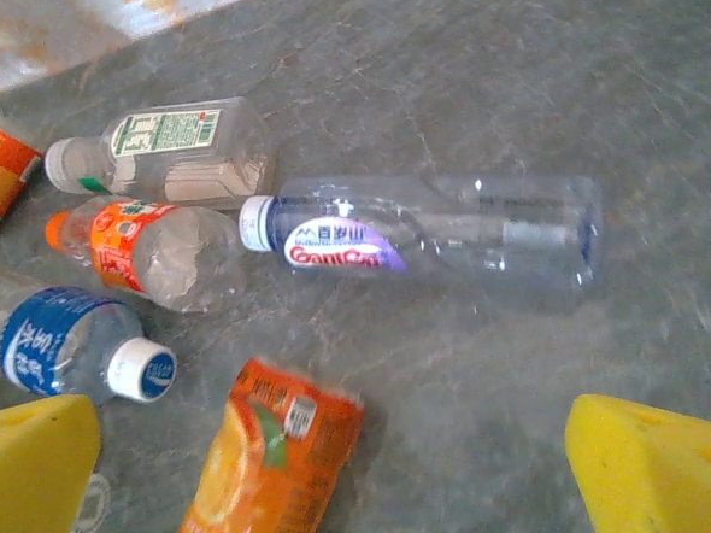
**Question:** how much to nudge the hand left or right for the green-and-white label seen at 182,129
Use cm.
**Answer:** left by 9.0 cm

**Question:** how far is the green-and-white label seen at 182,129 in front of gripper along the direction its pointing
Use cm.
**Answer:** around 21.6 cm

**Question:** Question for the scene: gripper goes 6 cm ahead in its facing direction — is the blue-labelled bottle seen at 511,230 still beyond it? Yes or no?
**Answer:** yes

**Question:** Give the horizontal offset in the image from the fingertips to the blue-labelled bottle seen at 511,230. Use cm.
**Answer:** right by 8.3 cm

